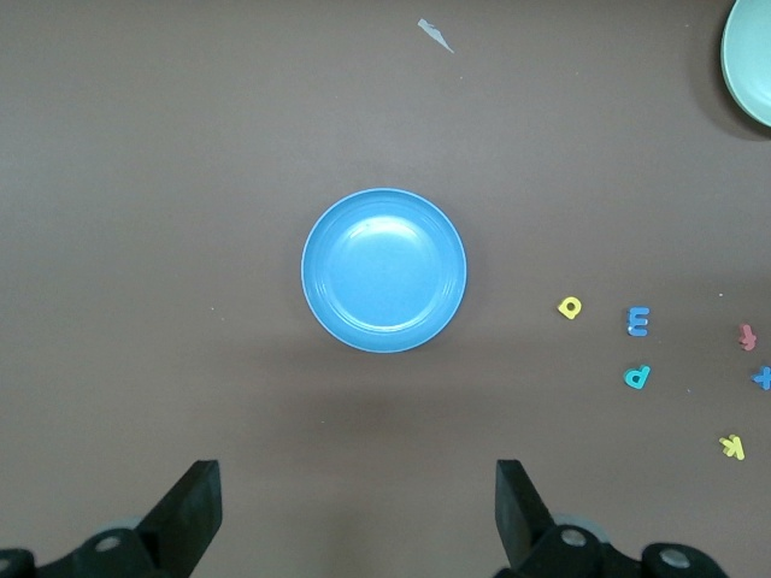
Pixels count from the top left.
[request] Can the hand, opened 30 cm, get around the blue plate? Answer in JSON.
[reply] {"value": true}
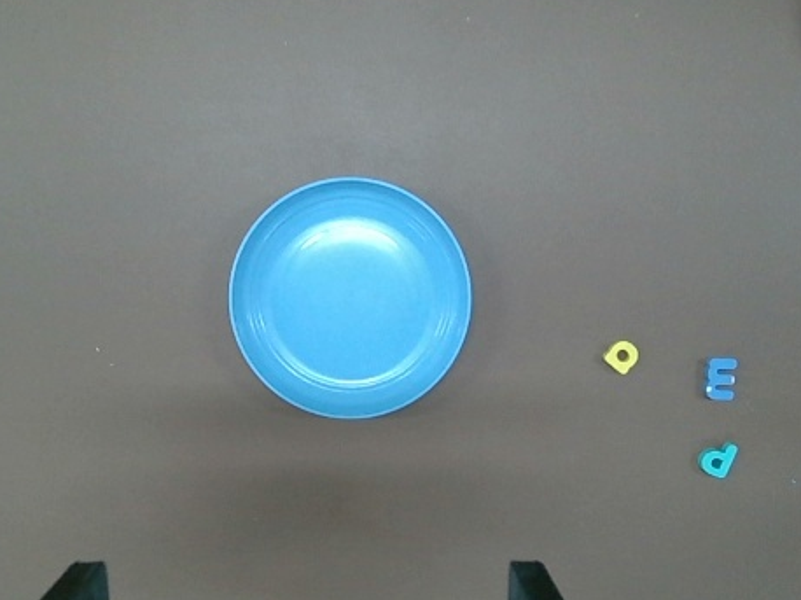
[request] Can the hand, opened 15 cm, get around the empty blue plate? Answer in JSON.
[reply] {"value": false}
